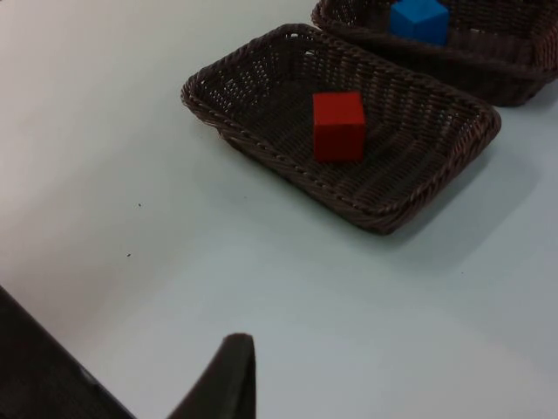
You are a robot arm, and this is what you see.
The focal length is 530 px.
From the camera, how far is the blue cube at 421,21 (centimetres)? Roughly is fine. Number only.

61

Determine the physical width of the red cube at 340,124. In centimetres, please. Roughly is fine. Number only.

5

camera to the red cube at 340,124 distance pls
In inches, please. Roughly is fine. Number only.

20

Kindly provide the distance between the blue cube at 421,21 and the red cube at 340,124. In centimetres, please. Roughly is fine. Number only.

20

